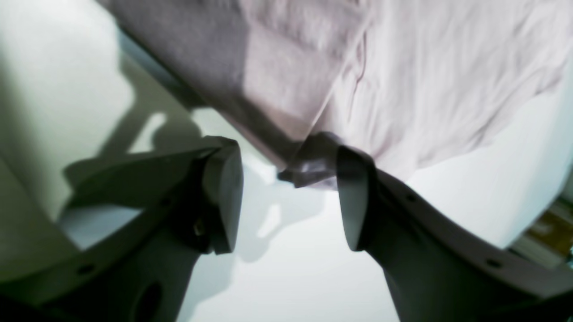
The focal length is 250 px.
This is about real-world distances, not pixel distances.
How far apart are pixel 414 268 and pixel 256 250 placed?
0.112 meters

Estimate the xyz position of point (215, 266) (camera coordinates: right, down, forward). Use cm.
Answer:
(-4.3, 6.4, 14.9)

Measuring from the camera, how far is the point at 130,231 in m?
0.062

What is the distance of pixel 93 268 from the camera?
1.98 inches

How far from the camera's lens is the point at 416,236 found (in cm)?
6.3

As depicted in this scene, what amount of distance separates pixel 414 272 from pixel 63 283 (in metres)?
0.079

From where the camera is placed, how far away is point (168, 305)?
0.232 ft

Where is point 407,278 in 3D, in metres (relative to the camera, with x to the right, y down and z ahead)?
(0.034, 0.033, 0.069)

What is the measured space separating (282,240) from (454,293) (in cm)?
12.1

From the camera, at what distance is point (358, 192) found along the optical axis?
8.7cm

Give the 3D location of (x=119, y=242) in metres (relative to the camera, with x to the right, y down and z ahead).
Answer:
(-0.040, 0.019, 0.058)

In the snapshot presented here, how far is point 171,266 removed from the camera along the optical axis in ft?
0.232

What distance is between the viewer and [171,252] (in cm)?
7.0

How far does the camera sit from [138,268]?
0.057 metres

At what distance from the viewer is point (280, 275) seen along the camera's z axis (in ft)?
0.619
